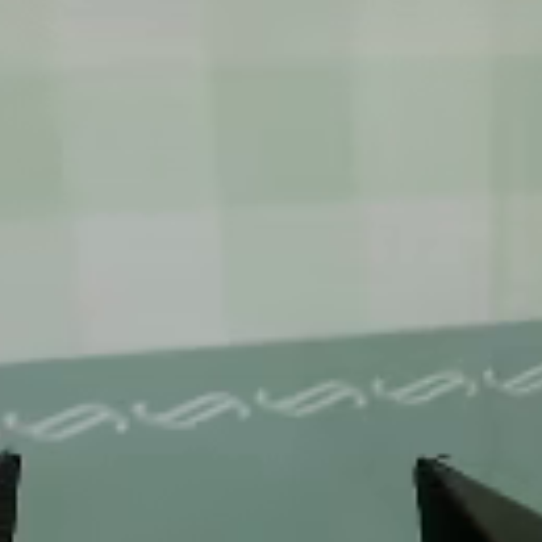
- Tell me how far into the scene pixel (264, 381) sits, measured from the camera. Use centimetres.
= 28.5
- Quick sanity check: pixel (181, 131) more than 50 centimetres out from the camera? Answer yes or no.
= No.
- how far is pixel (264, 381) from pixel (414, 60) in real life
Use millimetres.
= 98
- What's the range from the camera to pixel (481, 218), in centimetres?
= 29.4
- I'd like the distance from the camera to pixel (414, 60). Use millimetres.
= 280
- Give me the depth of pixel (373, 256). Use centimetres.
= 28.7
